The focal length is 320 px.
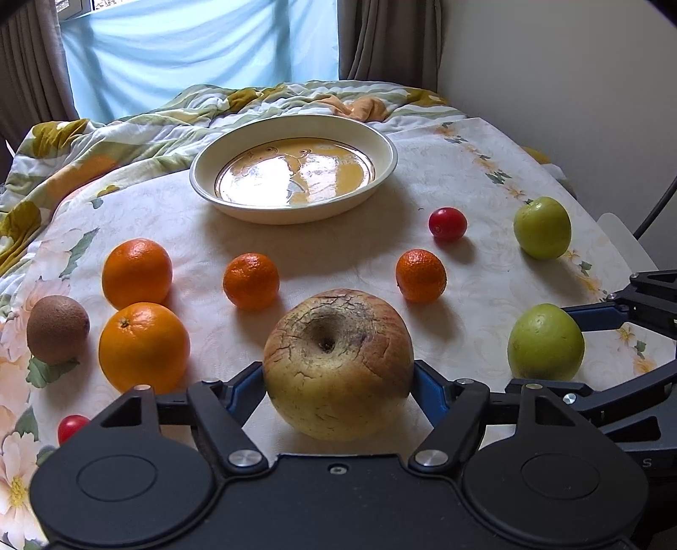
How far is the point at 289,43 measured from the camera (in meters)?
1.08

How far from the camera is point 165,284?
19.5cm

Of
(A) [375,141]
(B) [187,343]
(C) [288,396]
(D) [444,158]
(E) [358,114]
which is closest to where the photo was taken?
(C) [288,396]

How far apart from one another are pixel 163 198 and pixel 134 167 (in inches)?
18.75

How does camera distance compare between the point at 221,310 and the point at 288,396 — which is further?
the point at 221,310

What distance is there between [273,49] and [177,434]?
1.53 meters

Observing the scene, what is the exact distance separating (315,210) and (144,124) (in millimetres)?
836

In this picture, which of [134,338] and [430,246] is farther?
[430,246]

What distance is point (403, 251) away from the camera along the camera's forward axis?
23.6cm

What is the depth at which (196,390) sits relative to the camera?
0.09 metres

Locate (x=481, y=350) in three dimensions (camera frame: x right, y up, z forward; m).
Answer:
(0.091, -0.035, 0.185)

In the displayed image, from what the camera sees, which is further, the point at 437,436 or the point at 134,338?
the point at 134,338

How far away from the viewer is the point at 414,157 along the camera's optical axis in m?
0.33

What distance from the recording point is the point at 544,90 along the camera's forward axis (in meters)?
0.63

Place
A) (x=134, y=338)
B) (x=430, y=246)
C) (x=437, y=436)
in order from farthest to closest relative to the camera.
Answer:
(x=430, y=246) → (x=134, y=338) → (x=437, y=436)

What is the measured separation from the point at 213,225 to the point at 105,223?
0.14 m

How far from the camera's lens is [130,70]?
2.988 feet

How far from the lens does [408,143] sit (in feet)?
1.16

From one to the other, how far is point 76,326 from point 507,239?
35.0 cm

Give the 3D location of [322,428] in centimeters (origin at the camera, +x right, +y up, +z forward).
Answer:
(-0.6, -5.1, 11.4)

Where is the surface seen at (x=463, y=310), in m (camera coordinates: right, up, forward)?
(0.085, -0.010, 0.204)

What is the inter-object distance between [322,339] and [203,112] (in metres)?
1.04

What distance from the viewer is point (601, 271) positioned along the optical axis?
226mm
